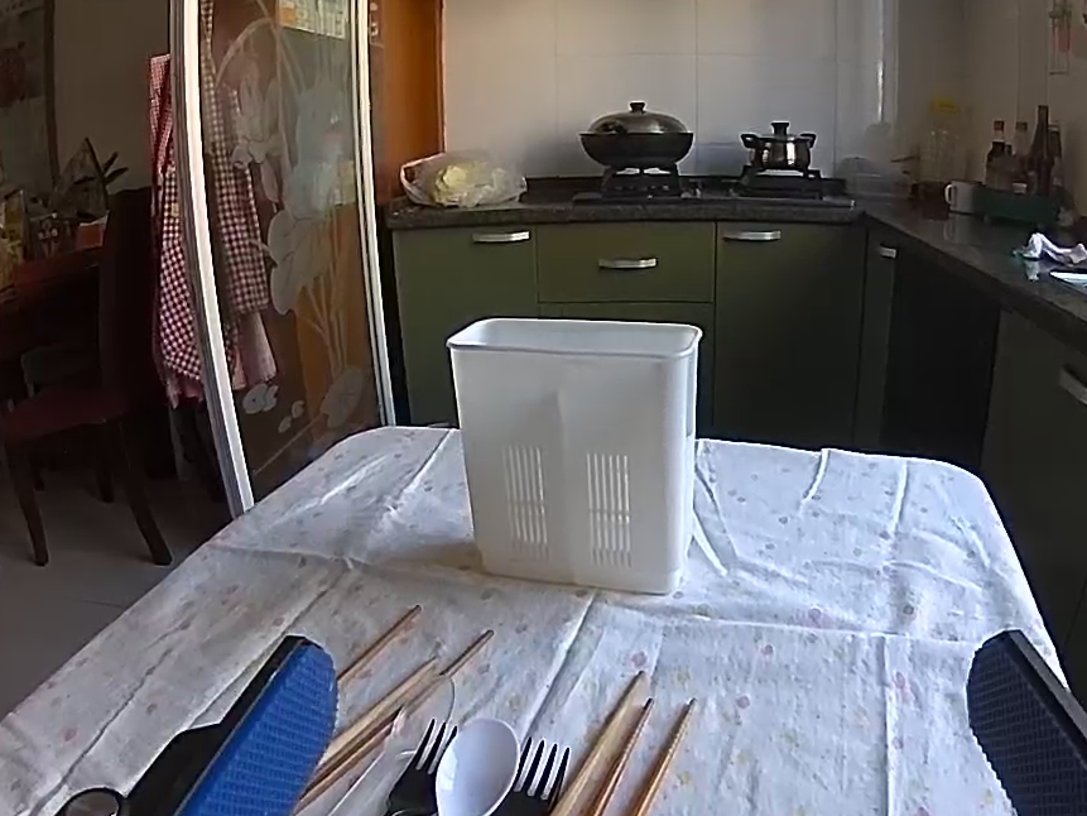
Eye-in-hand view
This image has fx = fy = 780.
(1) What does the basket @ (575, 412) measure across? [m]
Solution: 0.141
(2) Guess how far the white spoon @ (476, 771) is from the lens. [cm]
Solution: 33.6
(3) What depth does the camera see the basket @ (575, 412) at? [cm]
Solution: 44.0
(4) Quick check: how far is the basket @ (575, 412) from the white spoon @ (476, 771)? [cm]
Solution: 20.3
